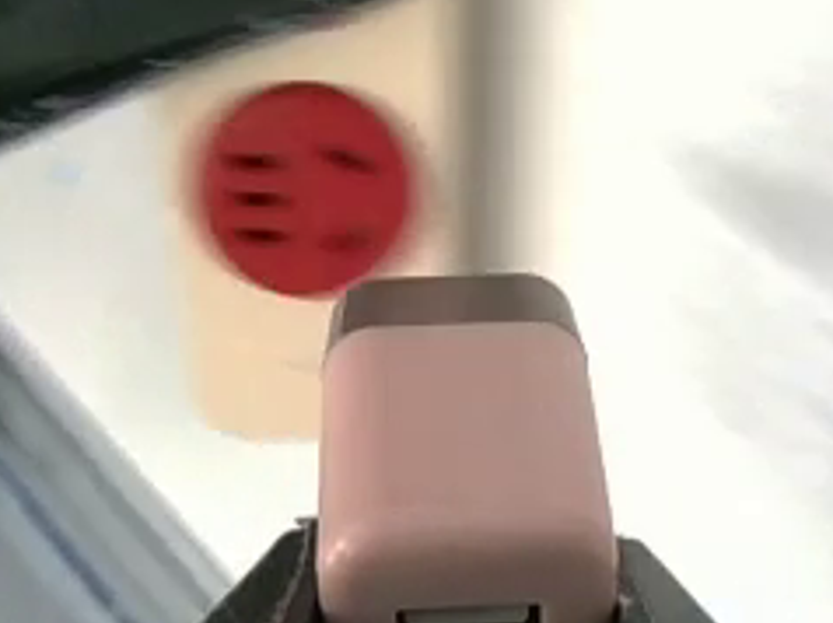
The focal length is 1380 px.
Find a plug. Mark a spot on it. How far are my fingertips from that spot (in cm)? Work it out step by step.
Where the fingertips would meet: pixel (473, 562), depth ≈ 14.9 cm
Plug: pixel (460, 586), depth ≈ 11.8 cm
Ahead = object depth - fingertip depth = 11.8 - 14.9 = -3.1 cm
Right of the fingertips ≈ -0.1 cm
Down from the fingertips ≈ -0.2 cm
Distance = sqrt(ahead^2 + right^2 + down^2) = sqrt((-3.1)^2 + (-0.1)^2 + (-0.2)^2) = 3.1 cm
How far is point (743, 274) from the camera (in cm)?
20.9
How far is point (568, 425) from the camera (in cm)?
13.0
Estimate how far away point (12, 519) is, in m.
0.487
